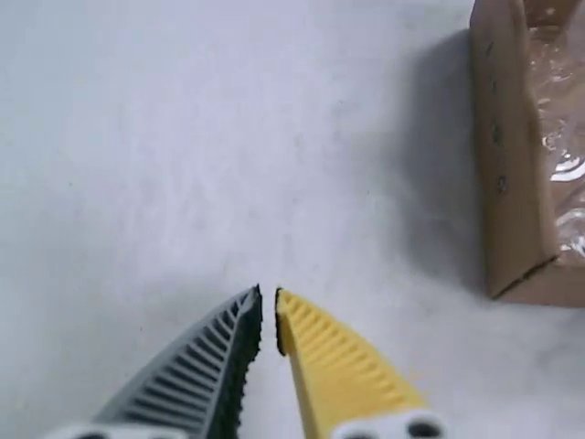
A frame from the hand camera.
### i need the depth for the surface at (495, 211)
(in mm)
I'd estimate 159 mm.

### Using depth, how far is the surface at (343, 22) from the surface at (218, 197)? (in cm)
roughly 12.1 cm

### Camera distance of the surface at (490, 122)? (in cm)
It's about 17.2 cm away.

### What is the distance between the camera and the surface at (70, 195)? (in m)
It's about 0.196 m away.

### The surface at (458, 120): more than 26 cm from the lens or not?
No

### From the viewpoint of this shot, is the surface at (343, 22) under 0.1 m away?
No

